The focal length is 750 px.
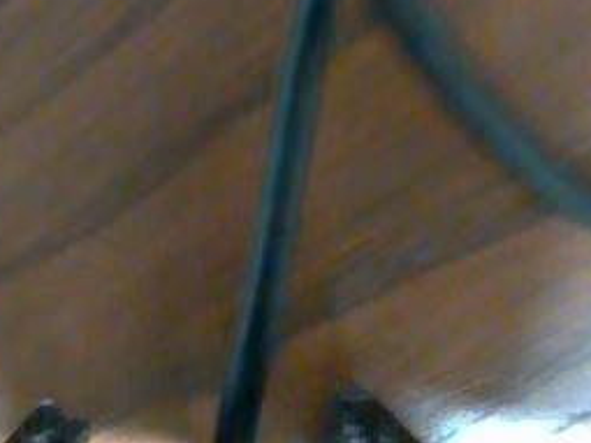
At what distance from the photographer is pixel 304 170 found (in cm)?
9.2

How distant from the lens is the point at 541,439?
10.1cm

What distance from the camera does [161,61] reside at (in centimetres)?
8.9

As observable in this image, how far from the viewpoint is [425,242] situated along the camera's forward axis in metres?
0.094

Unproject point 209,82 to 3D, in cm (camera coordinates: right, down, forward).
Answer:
(-1.0, -1.7, 8.9)

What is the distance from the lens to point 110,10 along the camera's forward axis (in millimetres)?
87

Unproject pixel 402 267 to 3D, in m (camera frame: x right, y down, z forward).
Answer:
(0.013, 0.006, 0.095)

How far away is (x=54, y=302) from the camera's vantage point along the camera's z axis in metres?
0.097

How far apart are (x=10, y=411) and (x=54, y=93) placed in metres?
0.045

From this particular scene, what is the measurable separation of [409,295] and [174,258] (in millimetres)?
29

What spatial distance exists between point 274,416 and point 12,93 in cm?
5.4

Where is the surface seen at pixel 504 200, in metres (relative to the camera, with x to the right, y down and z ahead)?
(0.024, -0.003, 0.093)

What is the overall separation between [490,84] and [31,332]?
0.066 meters

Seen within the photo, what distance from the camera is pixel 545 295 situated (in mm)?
96

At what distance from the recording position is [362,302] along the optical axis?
96 mm

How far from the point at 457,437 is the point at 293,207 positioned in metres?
0.036

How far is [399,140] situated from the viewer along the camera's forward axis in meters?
0.091

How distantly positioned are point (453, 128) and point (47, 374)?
6.1 cm
